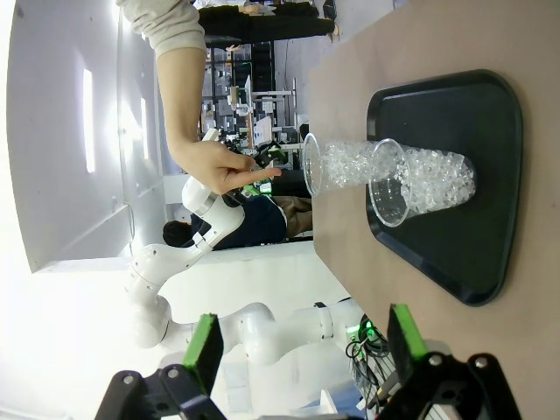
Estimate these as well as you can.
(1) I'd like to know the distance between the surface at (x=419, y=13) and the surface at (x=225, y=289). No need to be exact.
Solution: roughly 109 cm
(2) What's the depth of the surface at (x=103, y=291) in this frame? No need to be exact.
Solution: roughly 112 cm
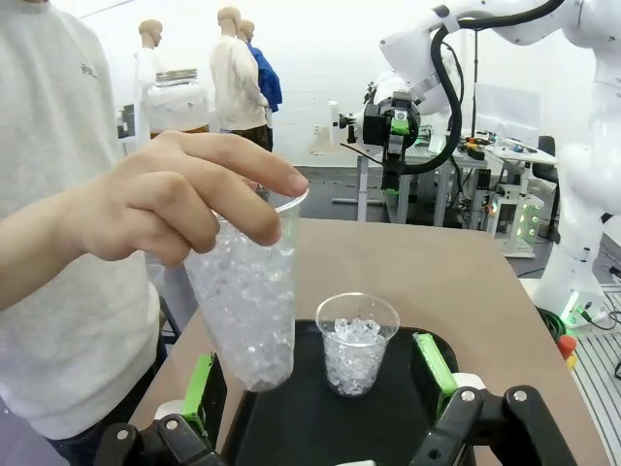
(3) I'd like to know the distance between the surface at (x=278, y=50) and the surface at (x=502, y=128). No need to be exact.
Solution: roughly 257 cm
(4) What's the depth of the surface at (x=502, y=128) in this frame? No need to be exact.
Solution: roughly 213 cm
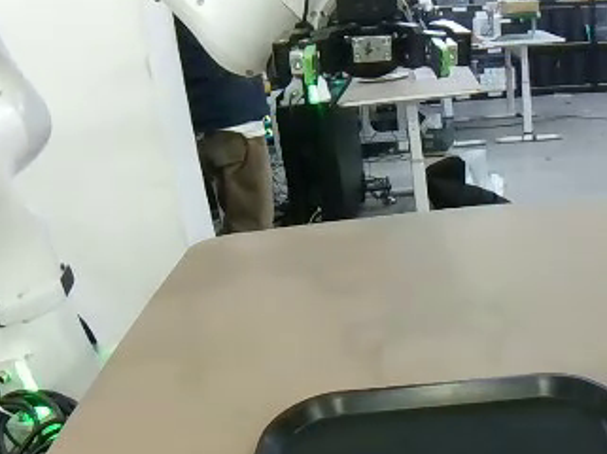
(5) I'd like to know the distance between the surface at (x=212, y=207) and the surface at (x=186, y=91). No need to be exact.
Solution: roughly 42 cm
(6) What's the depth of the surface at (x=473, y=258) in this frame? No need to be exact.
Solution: roughly 74 cm
